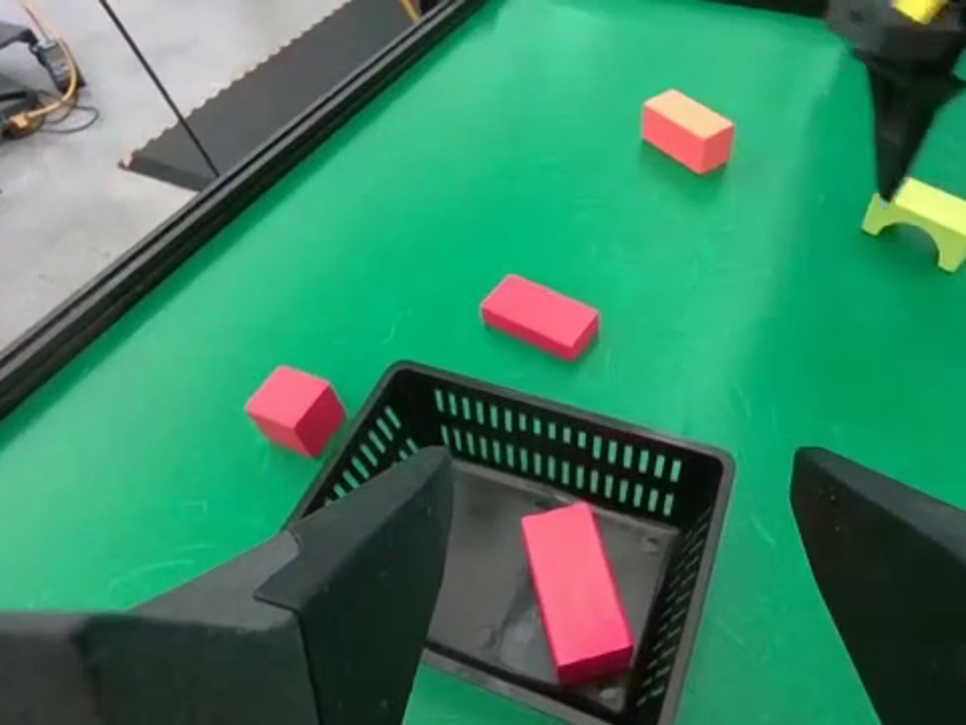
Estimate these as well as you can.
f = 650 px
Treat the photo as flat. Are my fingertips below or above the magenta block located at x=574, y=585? above
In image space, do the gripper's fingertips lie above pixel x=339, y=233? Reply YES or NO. NO
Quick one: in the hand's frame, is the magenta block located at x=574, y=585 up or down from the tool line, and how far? 4.7in down
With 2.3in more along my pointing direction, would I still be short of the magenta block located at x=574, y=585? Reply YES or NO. YES
